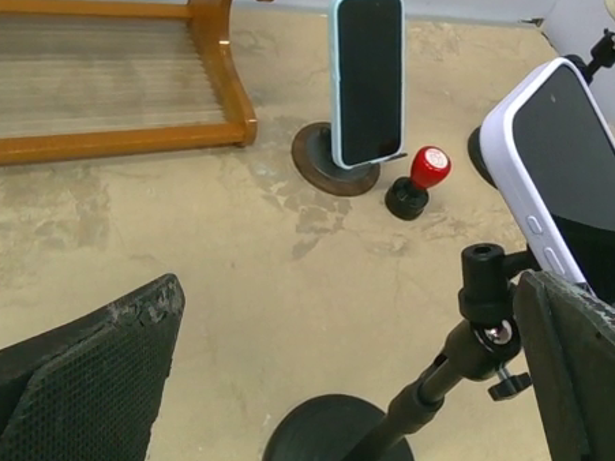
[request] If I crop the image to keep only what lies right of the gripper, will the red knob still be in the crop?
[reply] yes
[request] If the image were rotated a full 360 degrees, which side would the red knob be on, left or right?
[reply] right
